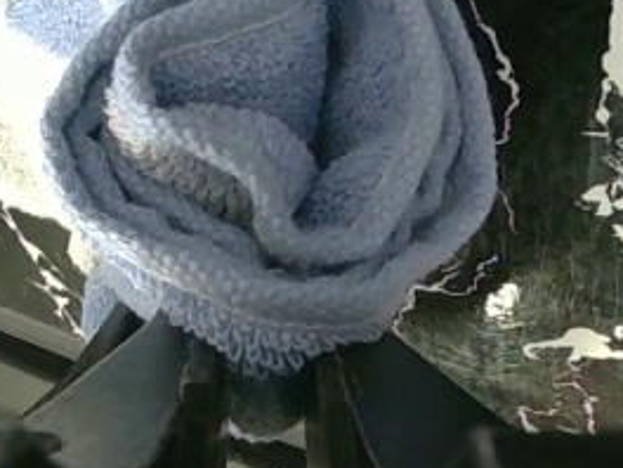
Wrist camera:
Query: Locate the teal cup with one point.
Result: No teal cup visible.
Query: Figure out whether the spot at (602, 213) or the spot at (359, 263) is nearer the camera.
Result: spot at (359, 263)
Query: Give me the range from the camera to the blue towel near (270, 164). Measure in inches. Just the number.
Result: 4.2
